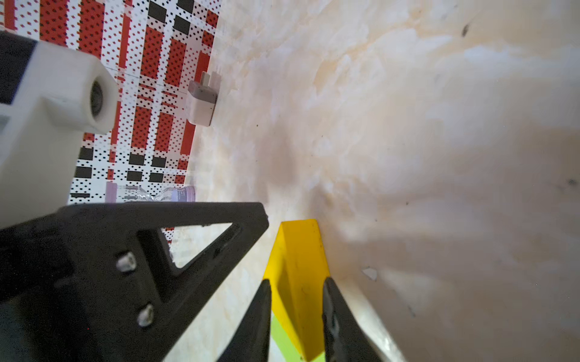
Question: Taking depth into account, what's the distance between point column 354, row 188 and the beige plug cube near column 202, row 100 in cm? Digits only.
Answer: 22.5

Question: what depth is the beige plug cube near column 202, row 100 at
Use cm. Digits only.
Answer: 25.3

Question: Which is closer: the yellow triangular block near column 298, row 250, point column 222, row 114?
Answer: yellow triangular block near column 298, row 250

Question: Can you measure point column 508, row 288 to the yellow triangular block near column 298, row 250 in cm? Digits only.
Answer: 7.7

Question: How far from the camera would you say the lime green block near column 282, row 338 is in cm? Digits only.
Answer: 10.3

